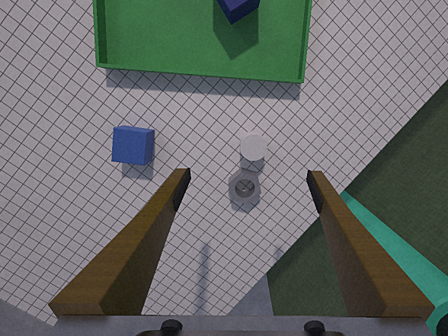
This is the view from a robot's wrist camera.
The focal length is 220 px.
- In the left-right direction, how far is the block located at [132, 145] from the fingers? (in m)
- left: 0.112 meters
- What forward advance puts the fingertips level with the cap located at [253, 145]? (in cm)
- 7.8 centimeters
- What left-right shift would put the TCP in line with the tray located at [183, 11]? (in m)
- left: 0.064 meters
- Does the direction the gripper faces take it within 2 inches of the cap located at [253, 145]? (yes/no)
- yes
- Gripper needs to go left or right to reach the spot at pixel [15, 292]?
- left
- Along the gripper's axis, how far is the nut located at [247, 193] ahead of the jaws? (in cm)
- 7.5 centimeters
